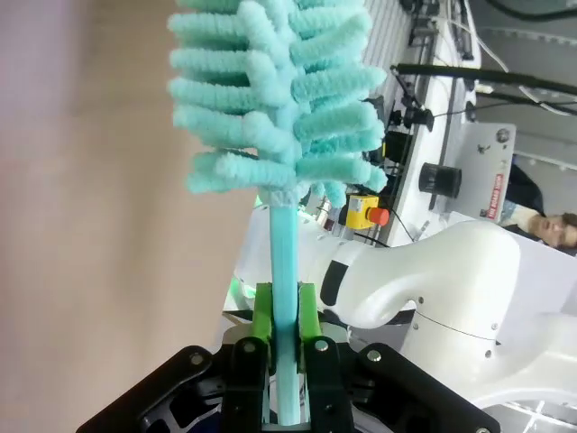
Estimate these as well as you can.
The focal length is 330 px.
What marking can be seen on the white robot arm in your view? The white arm has a black band around it.
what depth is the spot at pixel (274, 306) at Its depth is about 12.7 cm.
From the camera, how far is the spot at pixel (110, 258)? Somewhere near 22.8 cm.
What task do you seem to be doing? I seem to be holding up a cleaning tool, perhaps to dust something.
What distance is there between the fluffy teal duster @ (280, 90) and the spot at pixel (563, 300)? 79.7 cm or so.
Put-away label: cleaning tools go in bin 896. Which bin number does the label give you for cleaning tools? Bin 896
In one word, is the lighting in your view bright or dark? Bright
